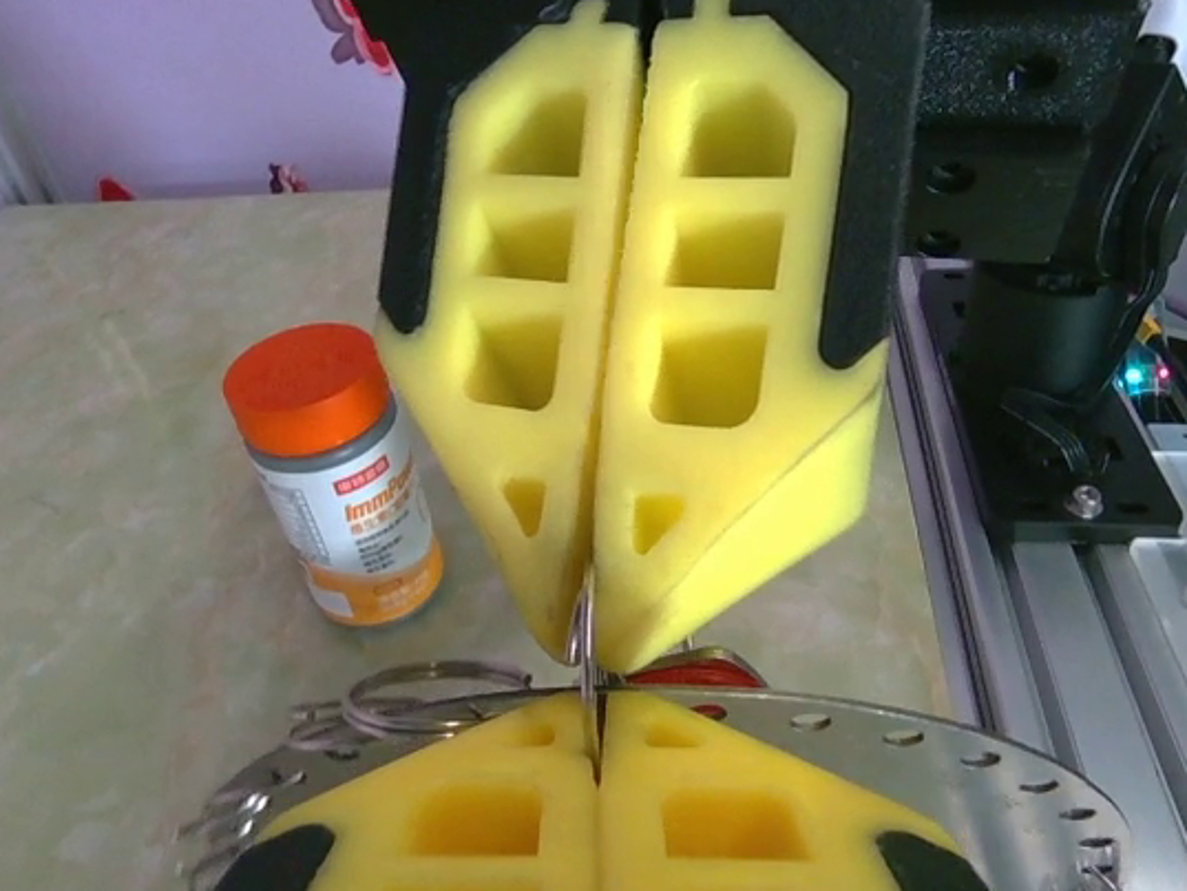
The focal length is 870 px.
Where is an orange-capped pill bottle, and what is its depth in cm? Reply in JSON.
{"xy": [337, 469], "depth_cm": 28.3}
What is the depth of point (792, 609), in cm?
32.0
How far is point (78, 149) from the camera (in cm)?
77.0
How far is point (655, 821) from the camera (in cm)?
6.6
